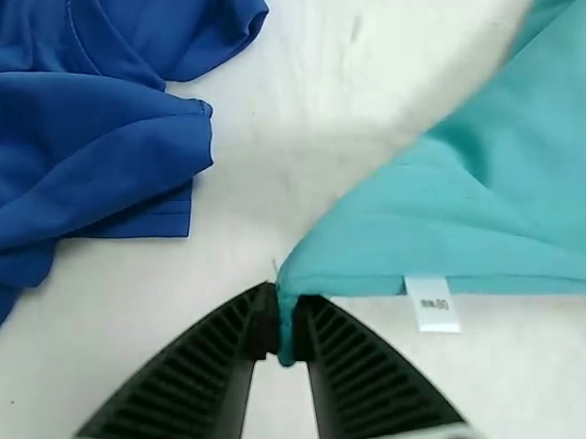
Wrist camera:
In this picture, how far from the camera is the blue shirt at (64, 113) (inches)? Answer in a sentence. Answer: The blue shirt at (64, 113) sits about 8.0 in away.
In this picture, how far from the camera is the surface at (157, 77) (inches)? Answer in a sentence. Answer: The surface at (157, 77) sits about 8.5 in away.
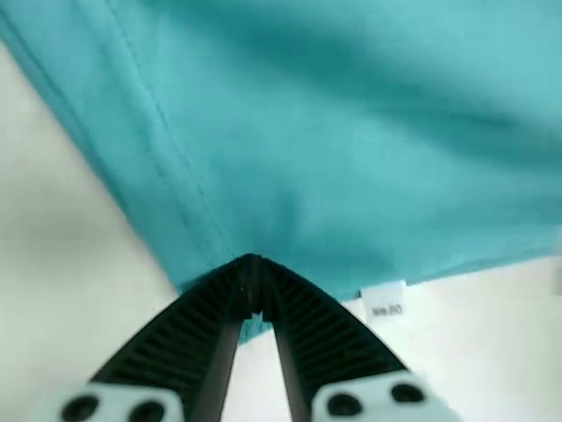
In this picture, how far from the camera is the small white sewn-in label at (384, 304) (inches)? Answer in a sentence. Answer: The small white sewn-in label at (384, 304) sits about 5.2 in away.
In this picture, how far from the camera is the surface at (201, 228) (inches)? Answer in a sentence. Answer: The surface at (201, 228) sits about 4.7 in away.
